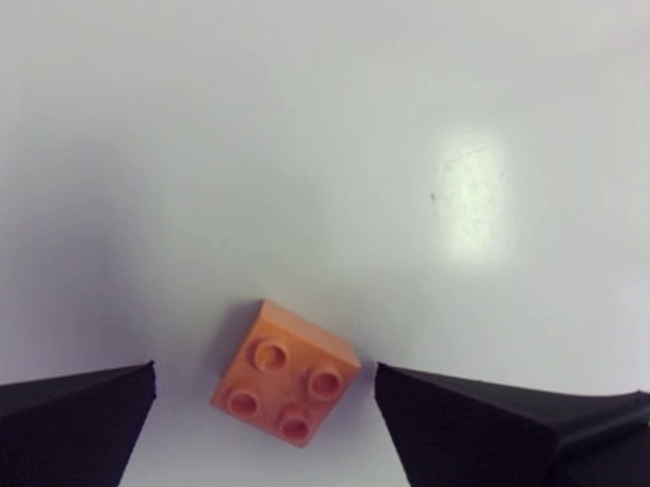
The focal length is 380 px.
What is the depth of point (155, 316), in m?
0.118
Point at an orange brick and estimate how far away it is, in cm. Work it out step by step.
Pixel: (293, 369)
Opposite edges: (239, 352), (334, 402)
Apparent size = sqrt((334 - 239)^2 + (402 - 352)^2) = 107 px
Real size: about 2.9 cm
Depth = focal length * real size / apparent size = 380 * 2.9 / 107 = 10.3 cm
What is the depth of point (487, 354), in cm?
11.4
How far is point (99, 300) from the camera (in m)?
0.118
